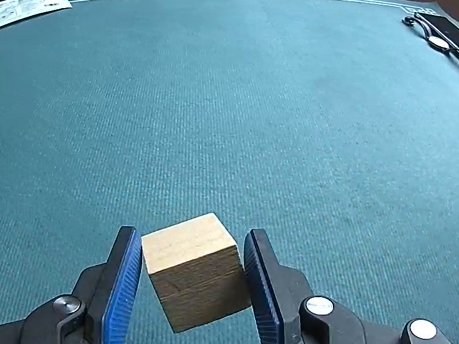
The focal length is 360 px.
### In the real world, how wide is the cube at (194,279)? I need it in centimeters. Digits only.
2.8

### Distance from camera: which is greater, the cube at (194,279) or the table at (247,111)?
table

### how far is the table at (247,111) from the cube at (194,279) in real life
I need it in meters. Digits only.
0.189

